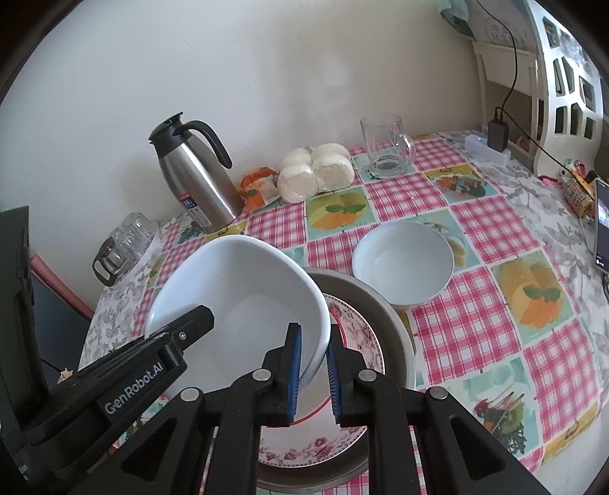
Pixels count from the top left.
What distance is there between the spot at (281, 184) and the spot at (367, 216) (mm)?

173 millimetres

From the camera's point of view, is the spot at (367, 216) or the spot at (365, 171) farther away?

the spot at (365, 171)

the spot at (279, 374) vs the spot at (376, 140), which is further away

the spot at (376, 140)

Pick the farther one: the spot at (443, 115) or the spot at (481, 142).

the spot at (443, 115)

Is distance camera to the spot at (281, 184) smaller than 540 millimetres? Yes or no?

yes

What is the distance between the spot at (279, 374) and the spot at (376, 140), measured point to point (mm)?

426 millimetres

